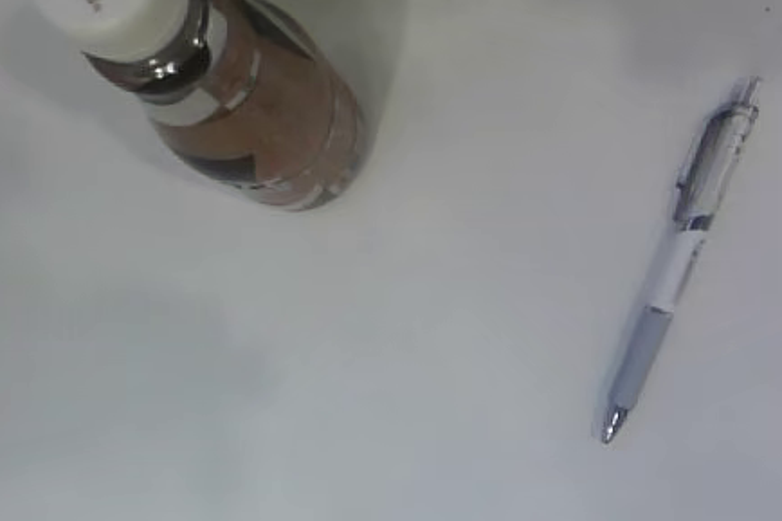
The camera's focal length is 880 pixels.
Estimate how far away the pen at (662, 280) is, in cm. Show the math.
True size ~ 13.9 cm
Opposite edges: (606, 415), (747, 80)
Apparent size = sqrt((747 - 606)**2 + (415 - 80)**2) = 363 px
Depth = focal length * true size / apparent size = 880 * 13.9 / 363 = 33.7 cm
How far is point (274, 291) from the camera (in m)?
0.36
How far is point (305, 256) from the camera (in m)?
0.36
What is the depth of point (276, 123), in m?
0.27
